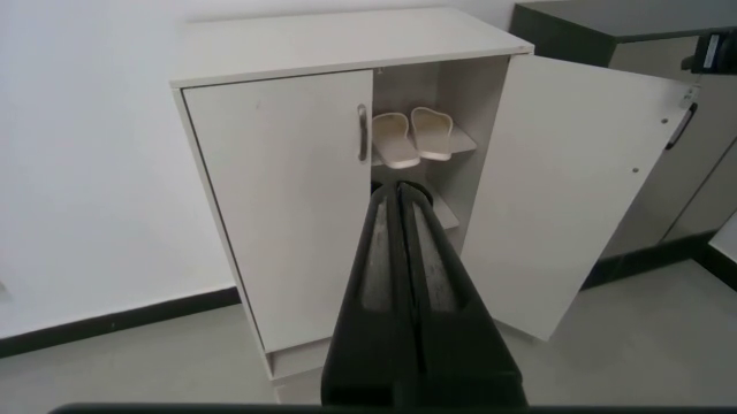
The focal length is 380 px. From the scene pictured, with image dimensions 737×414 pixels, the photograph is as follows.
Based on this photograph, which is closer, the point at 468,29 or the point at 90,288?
the point at 468,29

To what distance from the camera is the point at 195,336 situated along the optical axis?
93.4 centimetres

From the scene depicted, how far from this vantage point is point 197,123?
16.98 inches

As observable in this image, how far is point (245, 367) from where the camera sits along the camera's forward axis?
88.6cm

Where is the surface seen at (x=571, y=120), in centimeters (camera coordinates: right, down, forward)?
(29.3, -13.3, 53.3)

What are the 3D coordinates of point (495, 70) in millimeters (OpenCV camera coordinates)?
(200, -220, 578)

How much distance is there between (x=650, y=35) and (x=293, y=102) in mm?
559

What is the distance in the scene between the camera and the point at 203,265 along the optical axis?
0.902 metres

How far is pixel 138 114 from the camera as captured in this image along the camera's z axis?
25.77 inches

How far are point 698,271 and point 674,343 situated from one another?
0.318m

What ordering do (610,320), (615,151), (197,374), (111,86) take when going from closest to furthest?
(615,151) < (111,86) < (197,374) < (610,320)

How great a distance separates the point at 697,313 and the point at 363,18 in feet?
3.918

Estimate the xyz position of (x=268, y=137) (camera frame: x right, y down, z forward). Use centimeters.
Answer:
(-12.2, -9.5, 47.4)

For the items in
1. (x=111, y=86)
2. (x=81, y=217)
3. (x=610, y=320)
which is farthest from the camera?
(x=610, y=320)

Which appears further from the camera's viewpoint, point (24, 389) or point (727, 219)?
point (727, 219)

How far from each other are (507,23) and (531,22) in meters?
0.067

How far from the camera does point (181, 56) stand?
0.457 m

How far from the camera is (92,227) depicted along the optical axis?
0.758 m

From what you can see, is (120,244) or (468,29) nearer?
(468,29)

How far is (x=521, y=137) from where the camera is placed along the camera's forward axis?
58.3 cm

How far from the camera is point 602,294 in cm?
108.2

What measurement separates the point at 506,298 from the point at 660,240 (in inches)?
25.07

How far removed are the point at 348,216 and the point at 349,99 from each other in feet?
0.644
